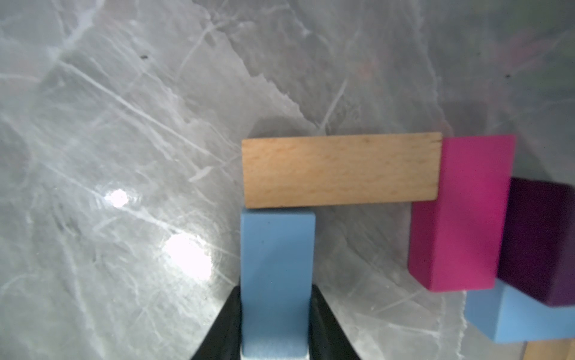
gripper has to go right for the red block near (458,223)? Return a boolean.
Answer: True
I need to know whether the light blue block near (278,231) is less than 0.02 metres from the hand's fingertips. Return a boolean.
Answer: False
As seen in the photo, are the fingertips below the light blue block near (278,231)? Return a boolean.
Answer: True
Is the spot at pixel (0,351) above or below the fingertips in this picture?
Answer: Below
